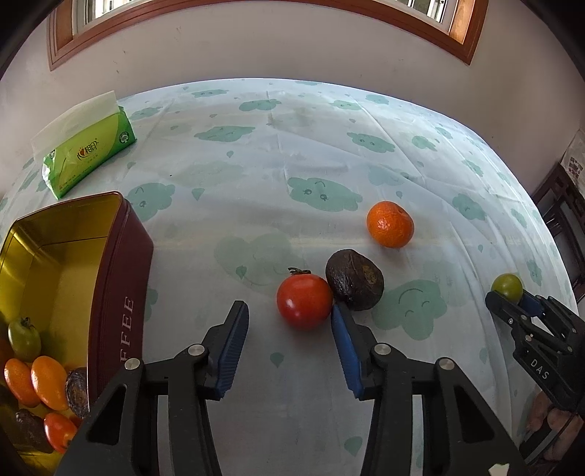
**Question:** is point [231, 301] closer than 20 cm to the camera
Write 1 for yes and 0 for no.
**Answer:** 1

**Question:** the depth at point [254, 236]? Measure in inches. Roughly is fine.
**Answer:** 6 in

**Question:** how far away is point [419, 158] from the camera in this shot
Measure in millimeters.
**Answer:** 261 mm

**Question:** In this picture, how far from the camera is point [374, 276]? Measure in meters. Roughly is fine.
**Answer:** 0.12 m

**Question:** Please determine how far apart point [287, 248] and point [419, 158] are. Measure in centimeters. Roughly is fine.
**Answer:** 25 cm

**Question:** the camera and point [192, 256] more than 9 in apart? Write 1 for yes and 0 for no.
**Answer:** 0

